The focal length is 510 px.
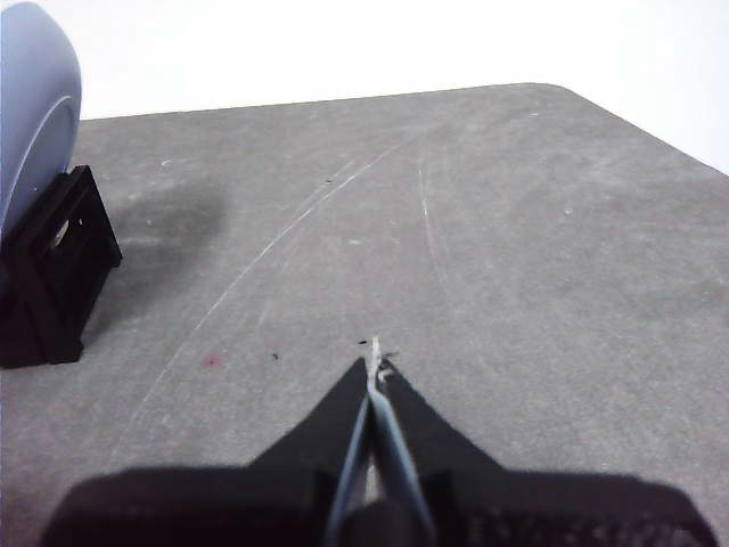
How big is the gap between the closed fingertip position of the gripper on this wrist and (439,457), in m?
0.05

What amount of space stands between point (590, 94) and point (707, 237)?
464mm

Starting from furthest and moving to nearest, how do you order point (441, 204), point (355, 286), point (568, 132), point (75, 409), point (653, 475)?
1. point (568, 132)
2. point (441, 204)
3. point (355, 286)
4. point (75, 409)
5. point (653, 475)

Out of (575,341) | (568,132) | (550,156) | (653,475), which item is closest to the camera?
(653,475)

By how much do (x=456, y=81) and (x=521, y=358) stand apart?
22.37 inches

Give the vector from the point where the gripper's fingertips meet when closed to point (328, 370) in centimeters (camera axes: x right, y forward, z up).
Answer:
(-2.5, 15.8, -3.0)

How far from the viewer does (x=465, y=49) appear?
733mm

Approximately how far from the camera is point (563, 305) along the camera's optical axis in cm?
33.2

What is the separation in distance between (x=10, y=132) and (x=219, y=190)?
257 millimetres

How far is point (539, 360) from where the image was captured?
11.52 inches

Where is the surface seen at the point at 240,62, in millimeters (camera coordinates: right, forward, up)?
(-179, 697, 284)

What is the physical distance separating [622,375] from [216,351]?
0.757 ft

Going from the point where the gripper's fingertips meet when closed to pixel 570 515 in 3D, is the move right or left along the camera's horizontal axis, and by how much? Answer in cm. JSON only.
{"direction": "right", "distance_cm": 2.0}

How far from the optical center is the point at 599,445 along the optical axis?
24.6cm

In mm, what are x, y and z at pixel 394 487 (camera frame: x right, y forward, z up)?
(4, 93, -39)

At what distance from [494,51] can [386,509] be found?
2.478ft

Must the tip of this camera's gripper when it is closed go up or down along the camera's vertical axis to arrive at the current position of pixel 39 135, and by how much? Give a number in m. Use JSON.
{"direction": "up", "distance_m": 0.096}

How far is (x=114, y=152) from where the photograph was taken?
58.5 cm

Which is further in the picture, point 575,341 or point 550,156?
point 550,156

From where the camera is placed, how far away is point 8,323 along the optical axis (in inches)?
11.21

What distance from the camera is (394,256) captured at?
38.8 cm

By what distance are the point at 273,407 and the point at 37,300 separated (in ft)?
0.47

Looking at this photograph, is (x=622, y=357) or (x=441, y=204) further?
(x=441, y=204)

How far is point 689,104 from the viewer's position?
30.62 inches

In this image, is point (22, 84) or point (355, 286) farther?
point (355, 286)

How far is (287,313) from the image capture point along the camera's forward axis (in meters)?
0.33

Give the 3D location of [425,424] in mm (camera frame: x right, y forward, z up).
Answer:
(9, 94, -28)
